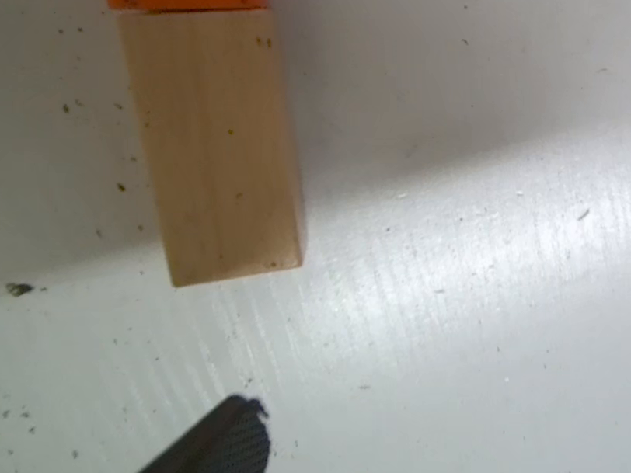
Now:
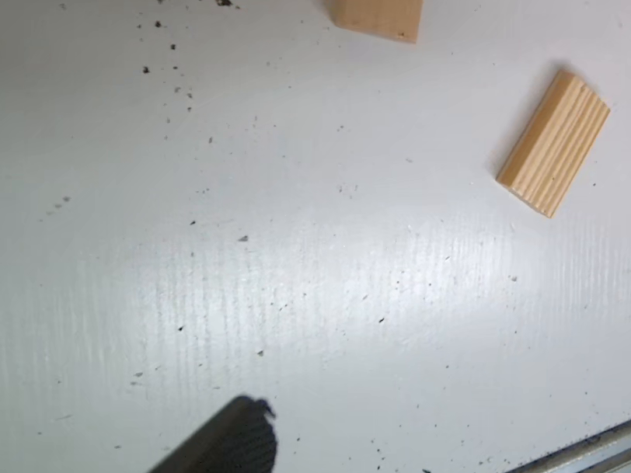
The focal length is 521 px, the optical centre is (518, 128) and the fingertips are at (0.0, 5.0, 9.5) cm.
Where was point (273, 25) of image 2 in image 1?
[101, 293]
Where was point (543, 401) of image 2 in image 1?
out of view
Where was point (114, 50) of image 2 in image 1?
out of view
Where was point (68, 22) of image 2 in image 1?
out of view
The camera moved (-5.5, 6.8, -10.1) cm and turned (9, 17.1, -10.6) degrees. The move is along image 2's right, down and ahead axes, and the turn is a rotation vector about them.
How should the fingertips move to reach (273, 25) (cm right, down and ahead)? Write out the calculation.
Same point in image 1: (101, 293)
Lens distortion: small
Without the rotation = (101, 293) rotated by (-9, -17.1, 10.6) degrees = (-349, 340)
Disparity in x = -349 - 273 = -622 px
Pixels from centre = -349 - 518 = -867 px
Depth = (focal length · move right - pixels from centre · move ahead) / disparity = (521 · (-5.5) - (-867) · (-10.1)) / (-622) = (-2865.5 - 8756.7) / (-622) = -11622.2 / (-622) = 18.7 cm
Right of the camera ≈ -8.8 cm
Down from the camera ≈ -3.5 cm
From the fingertips = (right, down, depth) - fingertips = (-8.8, -3.5, 18.7) - (0.0, 5.0, 9.5) = (-8.8, -8.5, 9.2) cm
Between the fingers? no
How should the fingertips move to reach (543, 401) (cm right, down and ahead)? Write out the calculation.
Same point in image 1: out of view, so can't triangulate
Depth by eye ≈ 27.8 cm
Right of the camera ≈ 1.4 cm
Down from the camera ≈ 13.6 cm
From the fingertips = (right, down, depth) - fingertips = (1.4, 13.6, 27.8) - (0.0, 5.0, 9.5) = (1.4, 8.6, 18.3) cm
Between the fingers? no
